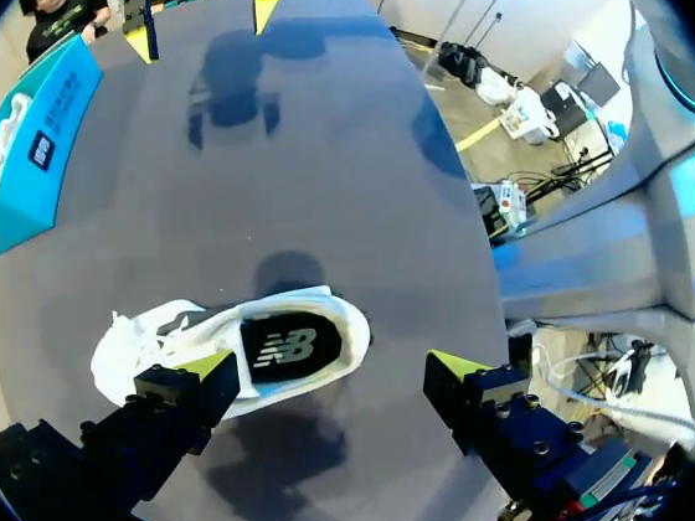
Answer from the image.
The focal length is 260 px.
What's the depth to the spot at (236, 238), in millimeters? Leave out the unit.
266

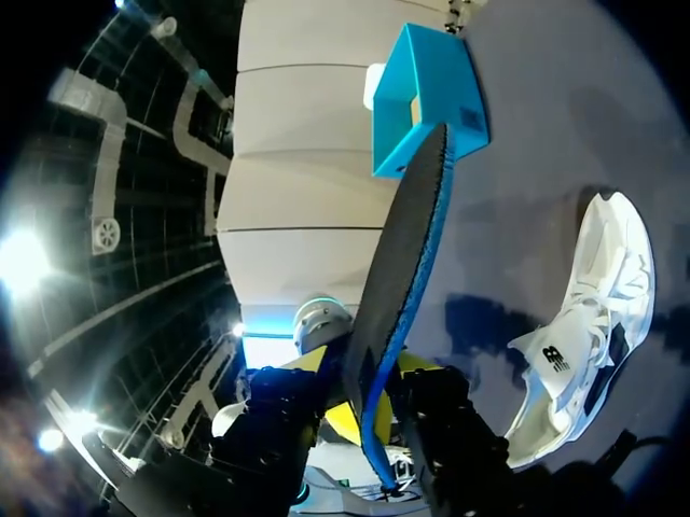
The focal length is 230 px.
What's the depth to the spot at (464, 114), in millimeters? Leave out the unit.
300

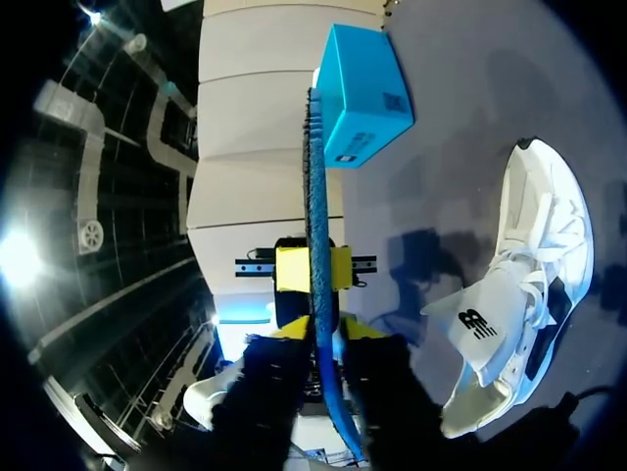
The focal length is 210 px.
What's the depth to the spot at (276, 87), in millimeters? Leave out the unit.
1462

